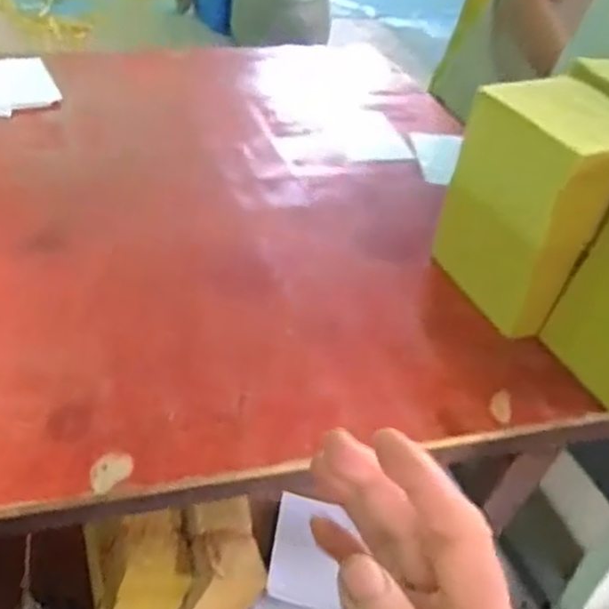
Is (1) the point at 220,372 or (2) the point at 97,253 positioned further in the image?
(2) the point at 97,253

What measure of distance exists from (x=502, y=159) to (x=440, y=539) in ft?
1.923

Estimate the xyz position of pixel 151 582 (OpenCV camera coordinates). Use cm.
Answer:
(-19.4, 34.9, 84.5)

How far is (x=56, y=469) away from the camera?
588 millimetres

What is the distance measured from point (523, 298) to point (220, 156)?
1.534ft

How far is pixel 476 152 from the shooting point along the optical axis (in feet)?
2.689

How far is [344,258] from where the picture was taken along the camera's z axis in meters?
0.903

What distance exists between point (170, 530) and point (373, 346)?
0.364 m

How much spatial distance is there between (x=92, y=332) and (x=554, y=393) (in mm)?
475

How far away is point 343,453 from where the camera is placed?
304mm

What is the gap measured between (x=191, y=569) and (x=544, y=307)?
20.37 inches

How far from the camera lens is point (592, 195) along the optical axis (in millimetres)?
752

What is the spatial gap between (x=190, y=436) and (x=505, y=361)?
35.2cm

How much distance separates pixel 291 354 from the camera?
0.752 metres

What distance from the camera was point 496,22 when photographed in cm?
146.8

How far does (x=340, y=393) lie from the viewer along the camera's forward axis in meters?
0.717

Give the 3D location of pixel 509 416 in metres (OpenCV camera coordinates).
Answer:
(0.192, 0.112, 0.743)

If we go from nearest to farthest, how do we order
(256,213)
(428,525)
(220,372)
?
(428,525) → (220,372) → (256,213)

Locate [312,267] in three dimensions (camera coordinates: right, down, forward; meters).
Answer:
(0.002, -0.044, 0.881)

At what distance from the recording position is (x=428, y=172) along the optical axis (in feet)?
3.571

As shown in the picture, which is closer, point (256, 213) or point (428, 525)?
point (428, 525)

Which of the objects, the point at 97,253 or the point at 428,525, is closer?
the point at 428,525

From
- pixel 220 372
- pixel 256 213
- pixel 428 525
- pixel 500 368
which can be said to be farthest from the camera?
pixel 256 213
